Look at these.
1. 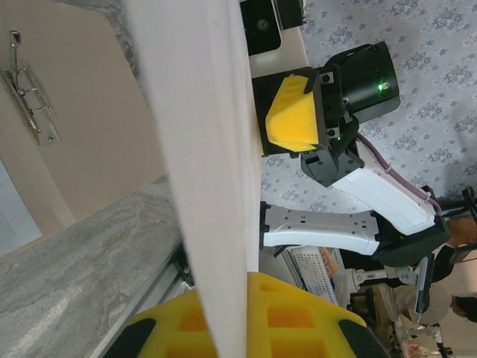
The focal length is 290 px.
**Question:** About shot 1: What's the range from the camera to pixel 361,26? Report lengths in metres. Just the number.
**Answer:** 0.628

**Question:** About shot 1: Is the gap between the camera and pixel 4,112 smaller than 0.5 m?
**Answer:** yes

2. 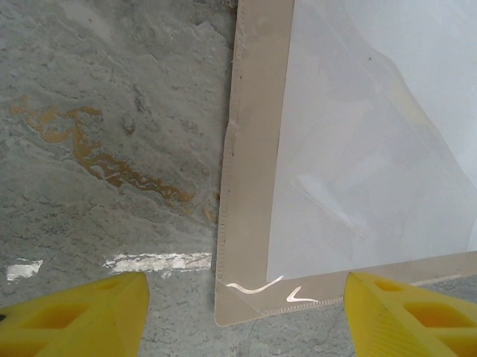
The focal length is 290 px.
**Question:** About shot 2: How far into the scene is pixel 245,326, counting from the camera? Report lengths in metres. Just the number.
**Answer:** 0.151

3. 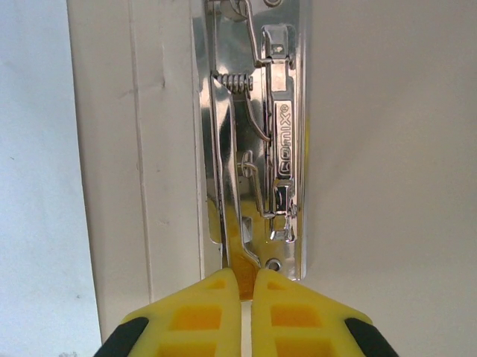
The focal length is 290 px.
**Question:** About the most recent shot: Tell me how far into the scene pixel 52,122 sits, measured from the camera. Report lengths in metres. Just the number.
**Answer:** 0.095

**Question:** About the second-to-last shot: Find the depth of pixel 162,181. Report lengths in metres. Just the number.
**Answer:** 0.120

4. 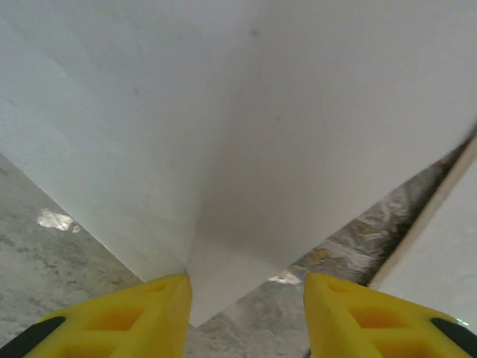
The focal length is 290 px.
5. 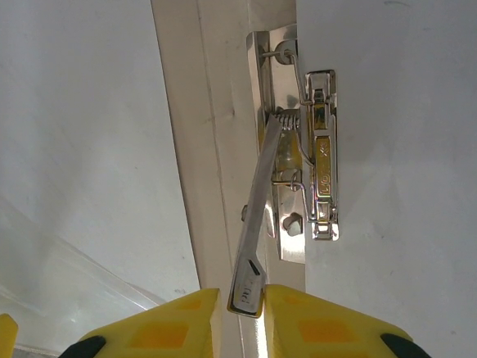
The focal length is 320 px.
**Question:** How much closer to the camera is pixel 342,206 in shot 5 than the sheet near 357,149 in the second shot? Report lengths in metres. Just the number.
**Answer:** 0.021

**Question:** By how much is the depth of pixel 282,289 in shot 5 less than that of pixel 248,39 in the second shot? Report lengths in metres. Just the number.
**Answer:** 0.034

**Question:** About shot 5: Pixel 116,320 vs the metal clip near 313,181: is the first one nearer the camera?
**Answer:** no

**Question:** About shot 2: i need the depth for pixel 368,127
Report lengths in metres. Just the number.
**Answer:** 0.156

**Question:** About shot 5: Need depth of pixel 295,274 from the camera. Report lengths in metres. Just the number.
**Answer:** 0.154

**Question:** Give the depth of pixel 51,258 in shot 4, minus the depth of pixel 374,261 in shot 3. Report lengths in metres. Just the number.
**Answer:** -0.030

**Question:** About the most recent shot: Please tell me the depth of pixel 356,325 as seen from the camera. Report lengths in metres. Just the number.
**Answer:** 0.066

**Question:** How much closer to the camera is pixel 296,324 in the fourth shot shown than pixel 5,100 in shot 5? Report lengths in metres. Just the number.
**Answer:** 0.047

